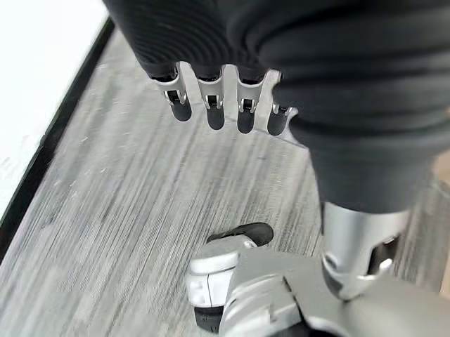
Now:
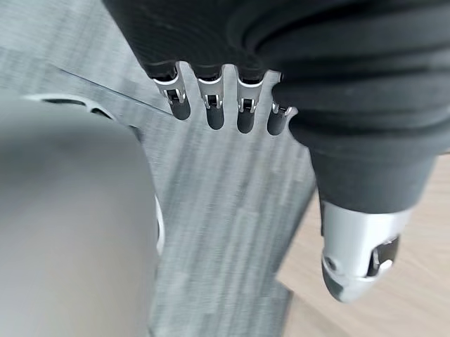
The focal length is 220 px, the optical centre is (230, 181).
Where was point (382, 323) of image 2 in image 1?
out of view
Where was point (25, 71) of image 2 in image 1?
hidden
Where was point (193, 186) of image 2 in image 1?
[303, 218]
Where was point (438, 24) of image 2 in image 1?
on the gripper
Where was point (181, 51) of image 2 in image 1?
on the gripper
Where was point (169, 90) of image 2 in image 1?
on the gripper
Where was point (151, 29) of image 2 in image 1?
on the gripper
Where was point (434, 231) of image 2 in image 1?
out of view
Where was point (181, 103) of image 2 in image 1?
on the gripper
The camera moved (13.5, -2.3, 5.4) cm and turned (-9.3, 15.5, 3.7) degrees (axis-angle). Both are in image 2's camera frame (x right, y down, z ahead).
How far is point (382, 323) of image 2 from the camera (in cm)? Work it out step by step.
Same point in image 1: out of view, so can't triangulate
Depth ≈ 49.1 cm
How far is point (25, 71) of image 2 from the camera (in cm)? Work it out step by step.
Same point in image 1: hidden, so can't triangulate
Depth ≈ 48.4 cm
